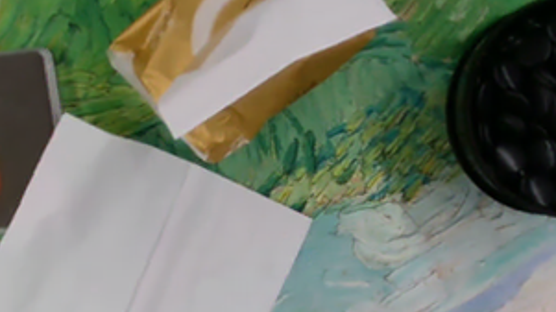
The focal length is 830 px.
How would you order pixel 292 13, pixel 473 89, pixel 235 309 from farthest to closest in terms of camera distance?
pixel 235 309, pixel 473 89, pixel 292 13

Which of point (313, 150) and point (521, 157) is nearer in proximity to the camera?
point (521, 157)

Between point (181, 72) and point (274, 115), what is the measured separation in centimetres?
6.2

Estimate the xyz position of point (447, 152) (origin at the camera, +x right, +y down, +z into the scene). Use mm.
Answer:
(108, -2, 529)

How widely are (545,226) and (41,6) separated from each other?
0.344 m

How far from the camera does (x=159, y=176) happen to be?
1.662 ft

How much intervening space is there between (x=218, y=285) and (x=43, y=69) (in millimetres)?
168

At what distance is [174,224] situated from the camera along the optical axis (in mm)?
509

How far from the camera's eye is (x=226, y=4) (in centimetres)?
45.9

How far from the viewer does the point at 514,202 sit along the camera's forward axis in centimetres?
49.3

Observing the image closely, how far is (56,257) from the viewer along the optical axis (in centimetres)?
50.2

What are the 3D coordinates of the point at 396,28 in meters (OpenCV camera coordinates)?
(0.074, -0.080, 0.527)

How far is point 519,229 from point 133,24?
0.892ft

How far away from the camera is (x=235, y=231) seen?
51.4 centimetres

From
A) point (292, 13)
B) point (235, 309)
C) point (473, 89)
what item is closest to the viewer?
point (292, 13)

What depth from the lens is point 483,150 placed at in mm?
488

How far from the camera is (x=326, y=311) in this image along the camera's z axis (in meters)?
0.526

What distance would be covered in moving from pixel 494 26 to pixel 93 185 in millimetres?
262

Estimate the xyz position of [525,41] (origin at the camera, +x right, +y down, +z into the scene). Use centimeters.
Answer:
(14.4, -6.7, 48.8)

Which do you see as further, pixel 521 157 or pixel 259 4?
pixel 521 157

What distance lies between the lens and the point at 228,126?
473mm

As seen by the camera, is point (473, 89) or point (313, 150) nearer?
point (473, 89)

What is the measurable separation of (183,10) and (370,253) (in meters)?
0.191
